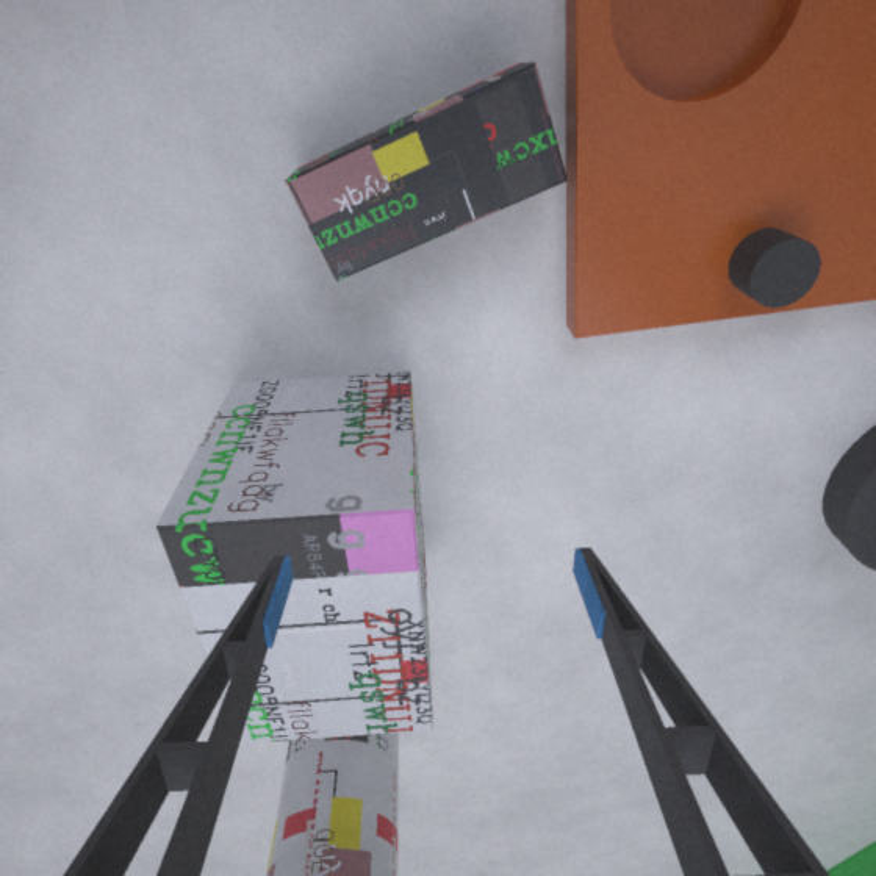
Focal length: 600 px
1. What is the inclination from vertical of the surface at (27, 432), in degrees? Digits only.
90
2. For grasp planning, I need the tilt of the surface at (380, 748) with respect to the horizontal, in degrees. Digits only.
90
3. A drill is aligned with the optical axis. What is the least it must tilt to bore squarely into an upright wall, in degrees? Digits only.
58
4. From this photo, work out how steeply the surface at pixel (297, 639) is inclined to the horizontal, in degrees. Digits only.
0
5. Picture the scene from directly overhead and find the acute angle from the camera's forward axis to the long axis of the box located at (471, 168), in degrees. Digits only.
72
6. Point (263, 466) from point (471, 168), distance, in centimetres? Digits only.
10.7
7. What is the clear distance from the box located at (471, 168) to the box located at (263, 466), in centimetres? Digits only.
4.5
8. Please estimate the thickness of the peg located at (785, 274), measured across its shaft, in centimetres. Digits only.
2.2
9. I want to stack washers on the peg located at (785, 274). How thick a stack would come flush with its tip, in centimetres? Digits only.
1.6
